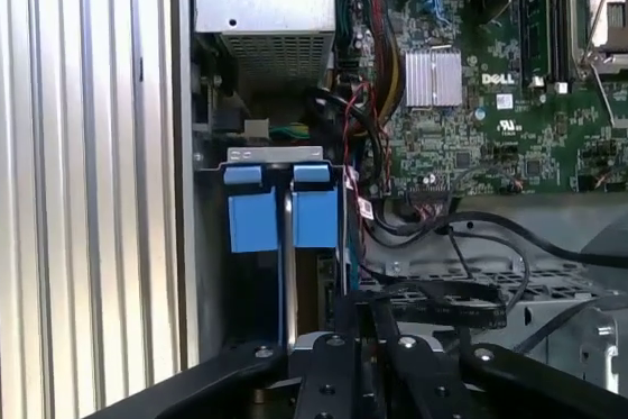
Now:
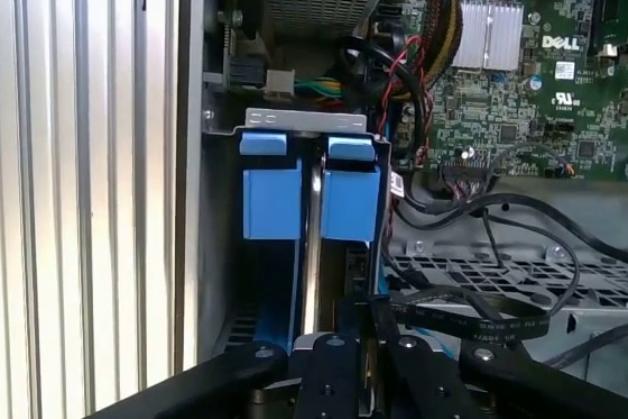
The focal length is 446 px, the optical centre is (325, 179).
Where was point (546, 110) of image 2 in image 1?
[493, 136]
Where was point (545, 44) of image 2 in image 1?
[485, 81]
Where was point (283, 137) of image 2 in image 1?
[258, 168]
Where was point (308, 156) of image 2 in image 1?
[281, 184]
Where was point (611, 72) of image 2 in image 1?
[543, 99]
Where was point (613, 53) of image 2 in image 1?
[541, 83]
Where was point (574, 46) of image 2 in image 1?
[510, 81]
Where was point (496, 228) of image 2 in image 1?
[462, 244]
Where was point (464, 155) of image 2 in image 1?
[426, 181]
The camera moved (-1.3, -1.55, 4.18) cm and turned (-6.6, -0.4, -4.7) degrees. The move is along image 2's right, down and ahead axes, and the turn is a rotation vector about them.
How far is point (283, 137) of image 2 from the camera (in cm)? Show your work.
Match in image 1: (258, 168)
Lens distortion: small
Without the rotation = (258, 168) rotated by (6.6, 0.4, 4.7) degrees = (264, 111)
Parallax in y = 111 - 137 = -26 px
Pixels from centre = 111 - 179 = -68 px
Depth = (focal length * move down - pixels from centre * move ahead) / parallax = (446 * (-1.55) - (-68) * 4.18) / (-26) = (-691.3 - (-284.24)) / (-26) = -407.06 / (-26) = 15.7 cm
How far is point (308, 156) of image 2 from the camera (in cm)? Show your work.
Match in image 1: (281, 184)
Lens distortion: small
Without the rotation = (281, 184) rotated by (6.6, 0.4, 4.7) degrees = (286, 129)
Parallax in y = 129 - 156 = -27 px
Pixels from centre = 129 - 179 = -50 px
Depth = (focal length * move down - pixels from centre * move ahead) / parallax = (446 * (-1.55) - (-50) * 4.18) / (-27) = (-691.3 - (-209)) / (-27) = -482.3 / (-27) = 17.9 cm
